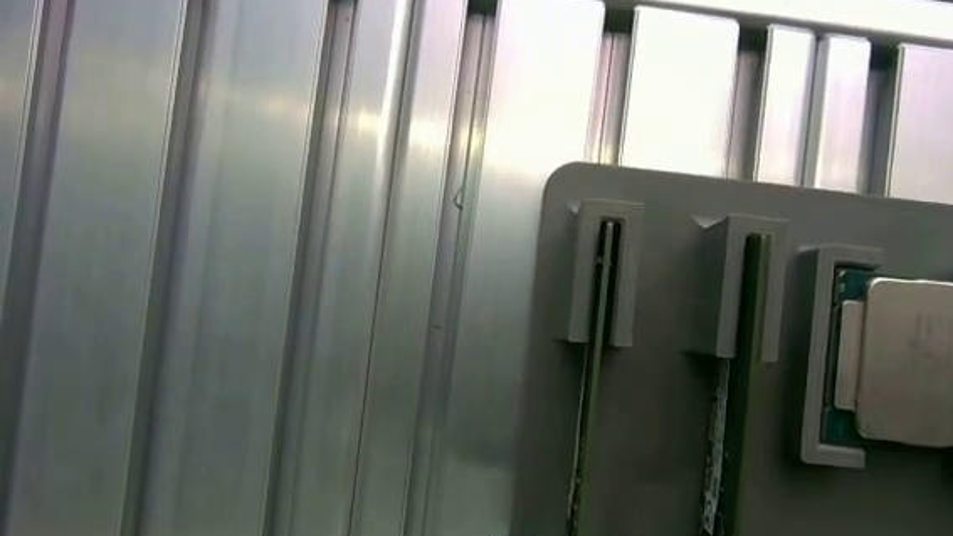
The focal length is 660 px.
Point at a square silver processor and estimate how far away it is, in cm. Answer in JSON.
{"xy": [928, 362], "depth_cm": 17.1}
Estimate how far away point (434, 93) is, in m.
0.188
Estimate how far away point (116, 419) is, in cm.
18.2
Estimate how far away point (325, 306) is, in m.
0.186
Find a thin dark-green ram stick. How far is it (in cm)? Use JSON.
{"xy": [589, 409], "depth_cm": 15.7}
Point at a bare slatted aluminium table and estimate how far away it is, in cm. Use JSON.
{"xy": [254, 325], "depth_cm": 18.4}
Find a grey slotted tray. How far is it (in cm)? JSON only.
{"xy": [656, 459], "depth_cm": 18.1}
